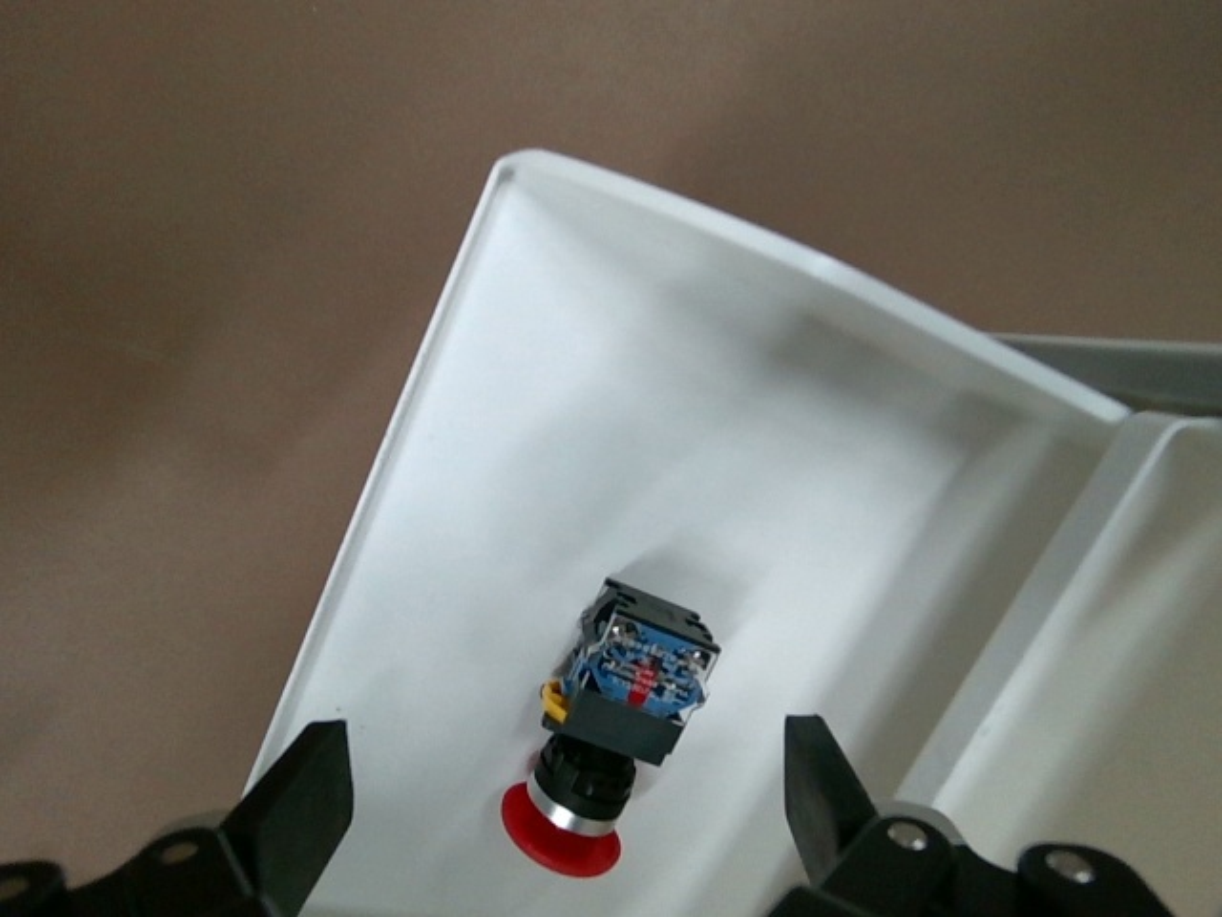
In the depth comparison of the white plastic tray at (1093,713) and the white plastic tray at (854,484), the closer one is the white plastic tray at (1093,713).
